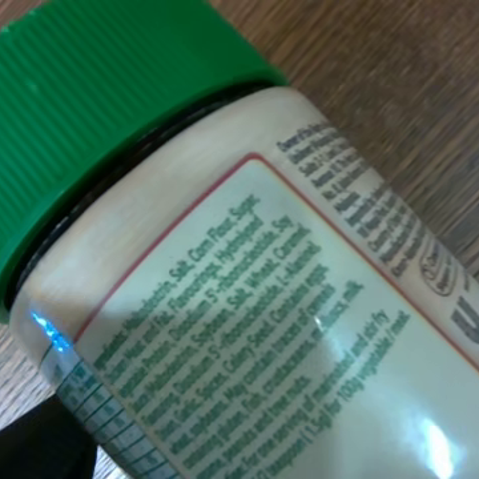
Please find the distance between the bottle and the gripper's fingertips.
4.6 centimetres.

